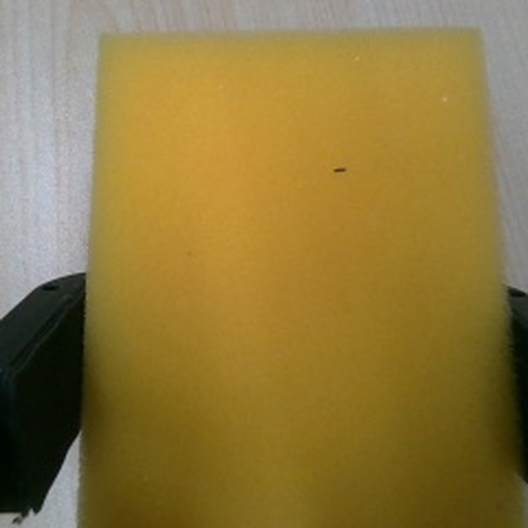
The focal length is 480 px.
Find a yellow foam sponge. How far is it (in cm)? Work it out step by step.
Pixel: (300, 405)
Edge pixels: (89, 279), (500, 279)
Apparent span = 500 - 89 = 411 px
Actual span ≈ 6.1 cm
Depth = focal length · actual span / apparent span = 480 · 6.1 / 411 = 7.1 cm
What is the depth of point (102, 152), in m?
0.07
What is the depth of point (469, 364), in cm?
6.8
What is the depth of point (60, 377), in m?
0.07
